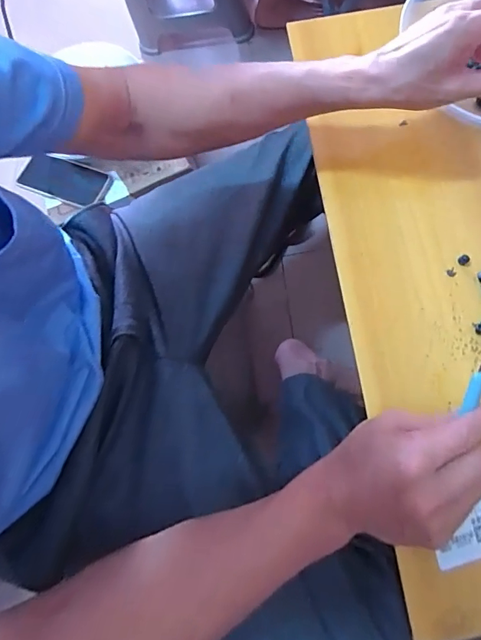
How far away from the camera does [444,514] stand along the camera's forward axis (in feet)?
1.068

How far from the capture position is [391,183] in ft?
1.327

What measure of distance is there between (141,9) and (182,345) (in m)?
0.909

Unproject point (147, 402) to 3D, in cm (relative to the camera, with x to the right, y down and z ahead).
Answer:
(-9.0, 7.4, 52.7)

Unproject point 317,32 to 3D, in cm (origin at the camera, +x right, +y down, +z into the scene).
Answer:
(9.5, -36.5, 46.1)

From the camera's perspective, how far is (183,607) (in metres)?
0.392

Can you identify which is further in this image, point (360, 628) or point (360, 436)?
point (360, 628)

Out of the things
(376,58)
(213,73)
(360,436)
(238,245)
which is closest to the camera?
(376,58)

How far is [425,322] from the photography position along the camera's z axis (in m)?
0.392

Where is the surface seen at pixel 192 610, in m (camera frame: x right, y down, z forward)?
(-0.025, 0.193, 0.391)

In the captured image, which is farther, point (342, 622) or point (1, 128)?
point (342, 622)

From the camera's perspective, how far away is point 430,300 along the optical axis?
392 millimetres

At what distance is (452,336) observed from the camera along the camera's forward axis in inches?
15.13

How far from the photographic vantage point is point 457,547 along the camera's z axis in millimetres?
375

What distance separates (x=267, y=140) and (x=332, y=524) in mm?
475

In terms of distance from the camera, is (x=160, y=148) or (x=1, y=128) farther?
(x=160, y=148)

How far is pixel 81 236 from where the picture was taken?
1.716ft

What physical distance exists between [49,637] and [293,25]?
0.589 m

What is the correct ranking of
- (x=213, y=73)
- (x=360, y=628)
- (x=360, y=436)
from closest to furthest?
1. (x=213, y=73)
2. (x=360, y=436)
3. (x=360, y=628)

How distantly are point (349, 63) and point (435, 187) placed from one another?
0.166 metres

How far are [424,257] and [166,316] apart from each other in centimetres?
30.7

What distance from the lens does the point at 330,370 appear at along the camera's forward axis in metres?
0.810

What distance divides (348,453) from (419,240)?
200mm
